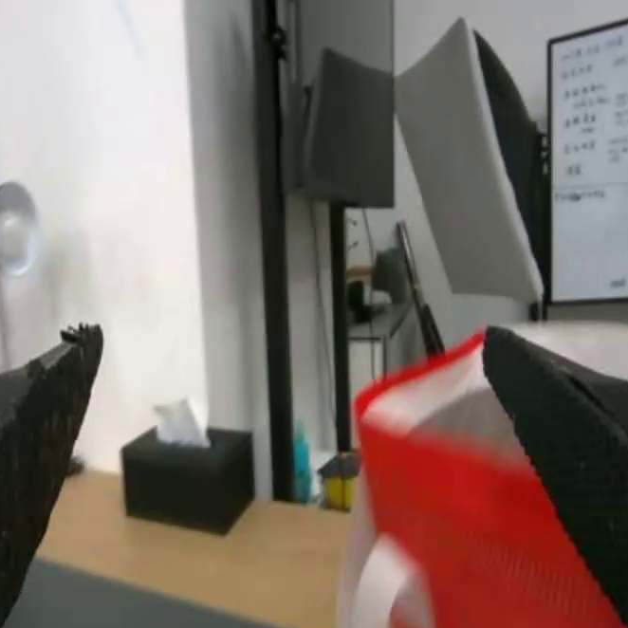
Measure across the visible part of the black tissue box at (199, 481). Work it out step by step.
Actual size: about 22.4 cm
Edges: (123, 481), (252, 481)
Apparent size = 252 - 123 = 129 px
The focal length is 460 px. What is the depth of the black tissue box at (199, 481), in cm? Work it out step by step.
Distance from the camera = focal length * actual size / apparent size = 460 * 22.4 / 129 = 79.9 cm
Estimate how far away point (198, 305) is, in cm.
85.8
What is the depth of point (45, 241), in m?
0.991
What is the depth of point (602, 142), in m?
2.197
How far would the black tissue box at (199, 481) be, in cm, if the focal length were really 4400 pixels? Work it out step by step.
Distance from the camera = focal length * actual size / apparent size = 4400 * 22.4 / 129 = 764.0 cm
